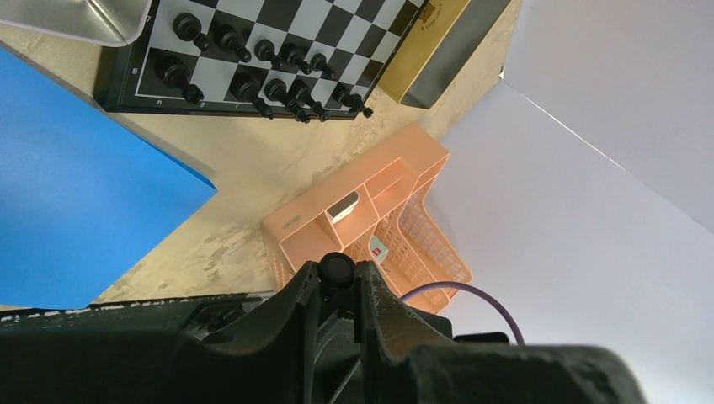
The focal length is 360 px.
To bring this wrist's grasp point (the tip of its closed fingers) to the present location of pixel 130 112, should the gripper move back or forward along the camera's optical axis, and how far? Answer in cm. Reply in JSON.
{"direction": "forward", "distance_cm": 7.6}

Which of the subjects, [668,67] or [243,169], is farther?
[668,67]

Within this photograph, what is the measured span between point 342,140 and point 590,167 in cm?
64.4

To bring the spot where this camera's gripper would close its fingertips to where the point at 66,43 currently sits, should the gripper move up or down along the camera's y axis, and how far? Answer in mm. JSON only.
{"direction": "up", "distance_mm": 110}

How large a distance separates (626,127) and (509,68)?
0.283m

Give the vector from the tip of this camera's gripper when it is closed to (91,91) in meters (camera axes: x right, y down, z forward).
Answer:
(-0.153, -0.093, 0.064)

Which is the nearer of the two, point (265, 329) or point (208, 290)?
point (265, 329)

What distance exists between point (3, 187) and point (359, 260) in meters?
0.587

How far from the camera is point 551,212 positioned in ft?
2.712

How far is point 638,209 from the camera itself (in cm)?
79.1

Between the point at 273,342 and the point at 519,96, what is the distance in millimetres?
965

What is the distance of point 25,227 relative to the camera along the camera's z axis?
0.236 metres

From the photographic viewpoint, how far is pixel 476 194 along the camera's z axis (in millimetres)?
869

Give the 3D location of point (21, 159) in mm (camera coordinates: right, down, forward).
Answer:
(-196, -26, 206)

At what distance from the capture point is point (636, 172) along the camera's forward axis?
30.79 inches

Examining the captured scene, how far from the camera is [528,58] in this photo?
0.765 metres

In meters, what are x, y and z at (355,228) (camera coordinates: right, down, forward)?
(-0.011, 0.037, 0.585)

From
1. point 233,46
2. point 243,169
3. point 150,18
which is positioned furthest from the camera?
point 243,169

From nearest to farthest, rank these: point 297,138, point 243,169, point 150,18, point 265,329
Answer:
point 265,329, point 150,18, point 243,169, point 297,138

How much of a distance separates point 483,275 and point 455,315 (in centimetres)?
11.1

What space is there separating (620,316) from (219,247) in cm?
80.8

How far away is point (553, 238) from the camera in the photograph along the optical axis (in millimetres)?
815

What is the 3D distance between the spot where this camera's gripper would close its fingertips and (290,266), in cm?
37.8

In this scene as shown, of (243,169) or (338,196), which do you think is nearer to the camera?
(243,169)

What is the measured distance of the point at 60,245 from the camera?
0.864 ft

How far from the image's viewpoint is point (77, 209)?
0.254 m

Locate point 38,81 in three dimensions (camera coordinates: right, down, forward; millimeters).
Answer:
(-168, -64, 185)
